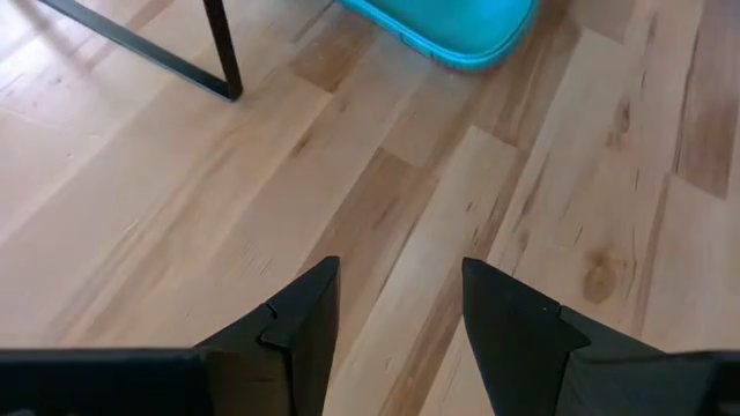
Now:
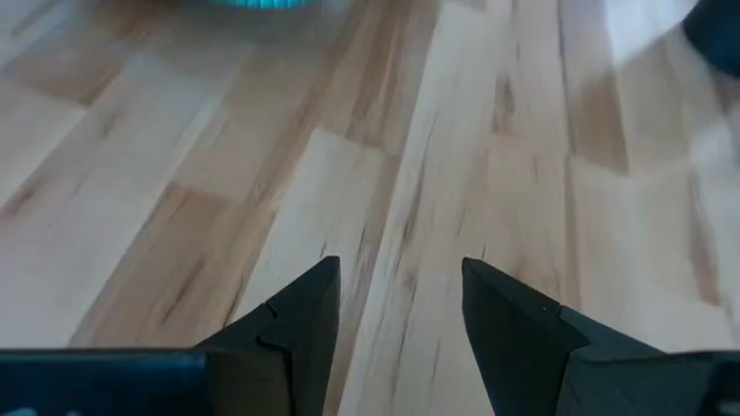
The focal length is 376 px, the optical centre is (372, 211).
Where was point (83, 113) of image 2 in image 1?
[331, 96]
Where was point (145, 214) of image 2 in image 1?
[364, 165]
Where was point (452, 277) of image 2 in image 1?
[554, 244]
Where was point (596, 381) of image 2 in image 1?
on the gripper
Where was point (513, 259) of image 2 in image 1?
[603, 241]
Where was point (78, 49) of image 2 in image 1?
[327, 53]
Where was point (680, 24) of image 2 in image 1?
out of view
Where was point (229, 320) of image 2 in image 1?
[408, 237]
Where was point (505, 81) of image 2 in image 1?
[626, 104]
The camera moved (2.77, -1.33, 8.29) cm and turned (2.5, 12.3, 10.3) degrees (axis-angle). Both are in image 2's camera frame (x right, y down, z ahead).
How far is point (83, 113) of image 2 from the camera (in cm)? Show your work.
Match in image 1: (331, 96)
Lens distortion: small
Corrected for the turn = (331, 96) rotated by (-2.5, -12.3, -10.3) degrees = (228, 125)
Parallax in x = 228 - 83 = 145 px
Pixels from centre = 228 - 372 = -144 px
Depth = (focal length × move right - pixels from centre × move ahead) / parallax = (376 × 2.77 - (-144) × 8.29) / 145 = (1041.52 - (-1193.76)) / 145 = 2235.28 / 145 = 15.4 cm
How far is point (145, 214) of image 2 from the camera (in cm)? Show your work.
Match in image 1: (364, 165)
Lens distortion: small
Corrected for the turn = (364, 165) rotated by (-2.5, -12.3, -10.3) degrees = (275, 190)
Parallax in x = 275 - 145 = 130 px
Pixels from centre = 275 - 372 = -97 px
Depth = (focal length × move right - pixels from centre × move ahead) / parallax = (376 × 2.77 - (-97) × 8.29) / 130 = (1041.52 - (-804.13)) / 130 = 1845.65 / 130 = 14.2 cm
